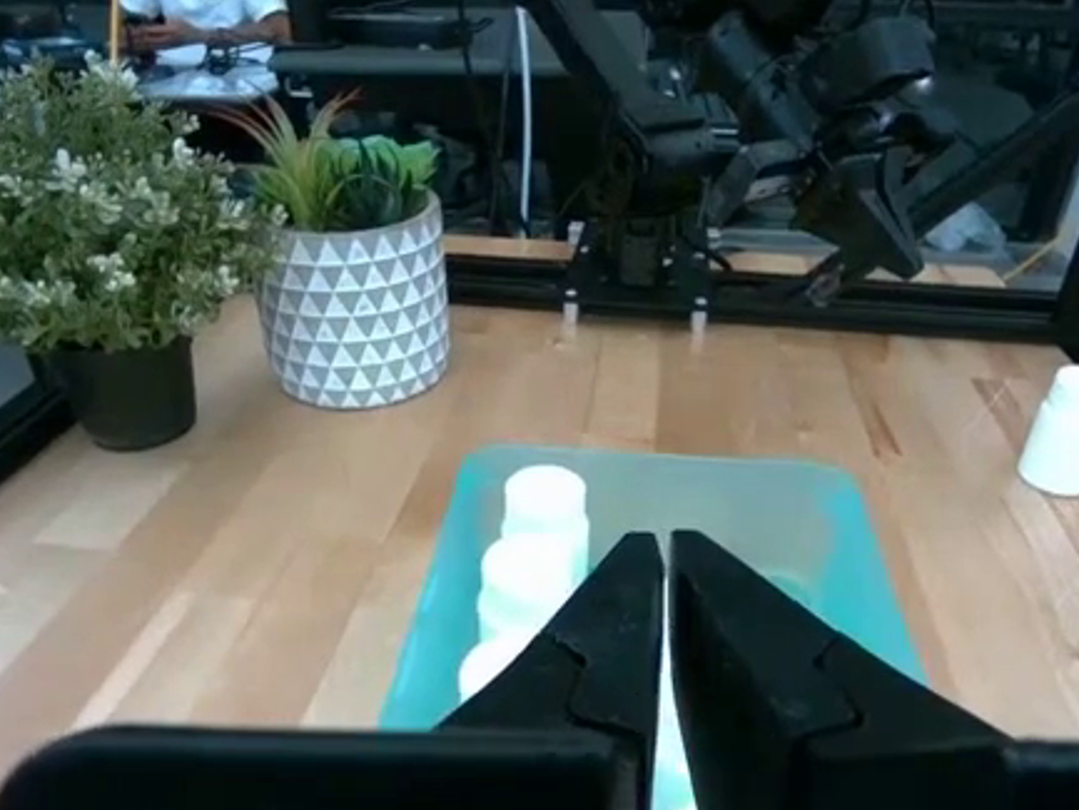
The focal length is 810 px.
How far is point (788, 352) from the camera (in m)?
0.65
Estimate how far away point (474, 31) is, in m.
1.07
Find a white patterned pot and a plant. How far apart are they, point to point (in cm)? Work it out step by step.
White patterned pot: at (352, 307), depth ≈ 52.0 cm
Plant: at (71, 235), depth ≈ 39.9 cm
Offset across the image ≈ 11.2 cm
Depth offset = 52.0 − 39.9 = 12.1 cm
Total distance = √(offset across the image² + depth offset²) = √(11.2² + 12.1²) = 16.5 cm
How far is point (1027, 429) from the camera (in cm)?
55.7
